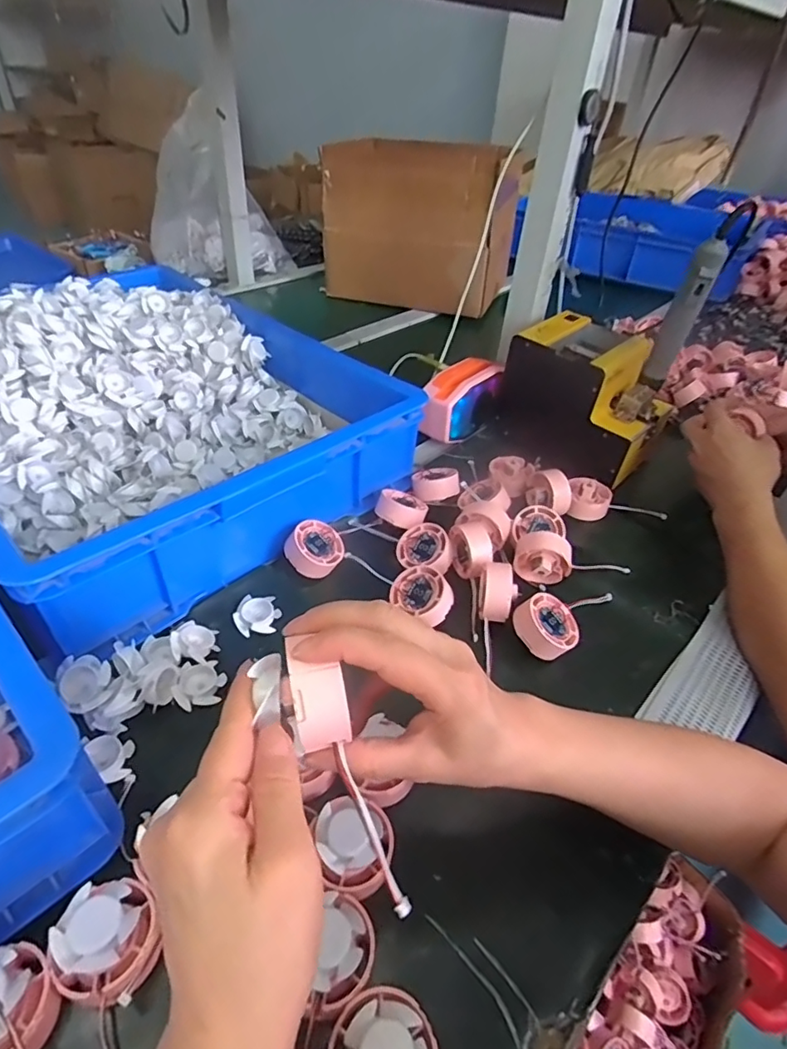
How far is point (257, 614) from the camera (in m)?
0.492
